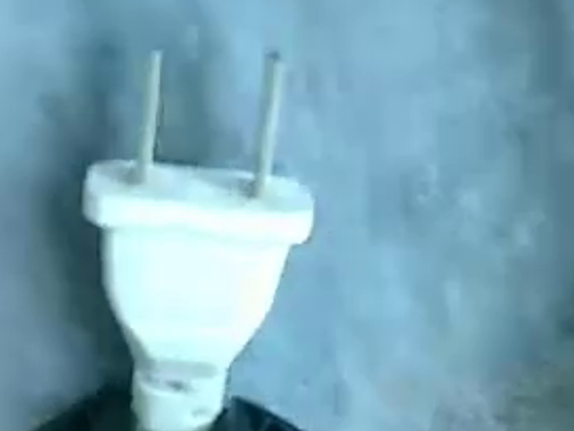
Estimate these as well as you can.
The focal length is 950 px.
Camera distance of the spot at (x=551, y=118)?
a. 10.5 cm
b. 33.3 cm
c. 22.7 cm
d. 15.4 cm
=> a
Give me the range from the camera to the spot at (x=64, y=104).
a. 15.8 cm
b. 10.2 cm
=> b
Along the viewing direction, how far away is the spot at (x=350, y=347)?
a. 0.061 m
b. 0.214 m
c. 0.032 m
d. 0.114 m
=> d
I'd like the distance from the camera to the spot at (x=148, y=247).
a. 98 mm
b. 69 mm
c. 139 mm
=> a
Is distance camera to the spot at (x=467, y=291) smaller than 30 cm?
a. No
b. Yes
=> b
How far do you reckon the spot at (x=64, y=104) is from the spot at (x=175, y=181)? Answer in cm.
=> 1.5 cm
